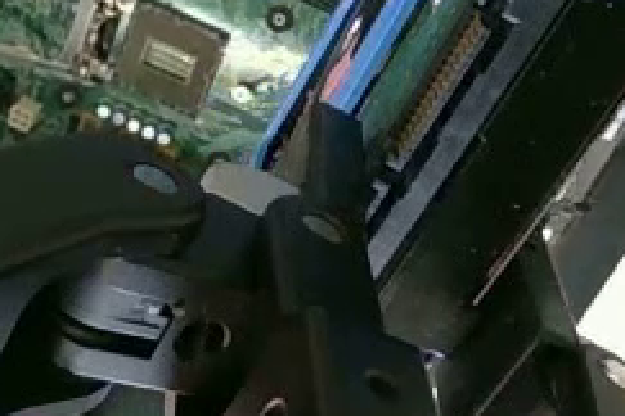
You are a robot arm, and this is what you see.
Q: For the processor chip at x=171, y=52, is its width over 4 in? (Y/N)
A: N
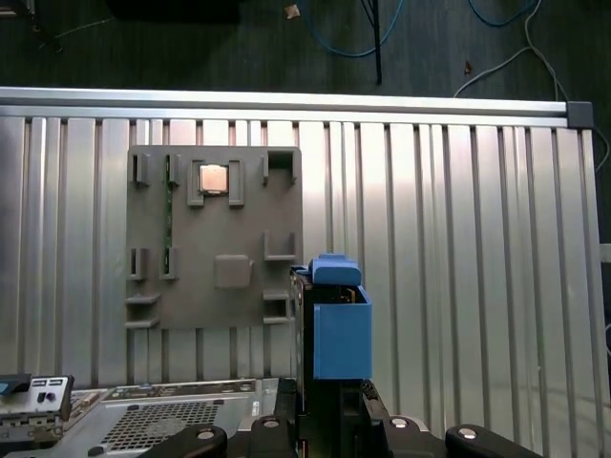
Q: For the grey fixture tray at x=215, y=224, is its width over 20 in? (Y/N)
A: N
